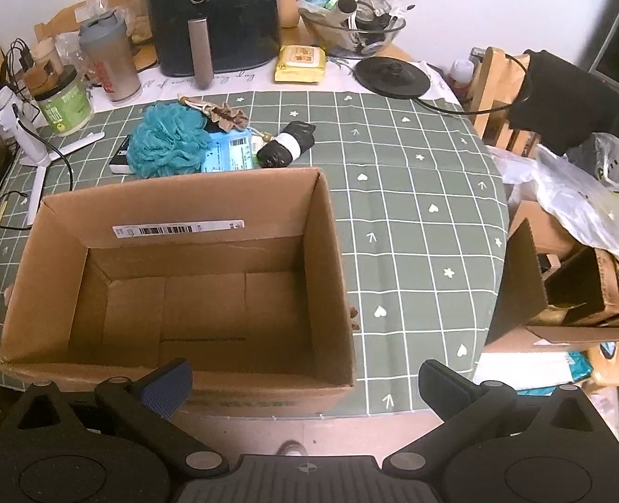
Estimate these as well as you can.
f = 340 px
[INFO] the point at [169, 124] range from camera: 38.8 cm.
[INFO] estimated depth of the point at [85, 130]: 55.0 cm.
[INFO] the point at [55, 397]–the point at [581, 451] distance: 12.4 cm.
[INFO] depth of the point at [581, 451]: 4.5 cm.
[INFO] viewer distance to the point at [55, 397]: 6.6 cm.
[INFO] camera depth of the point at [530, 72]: 50.3 cm.
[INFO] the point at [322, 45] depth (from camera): 65.0 cm.
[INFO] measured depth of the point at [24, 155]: 52.7 cm.
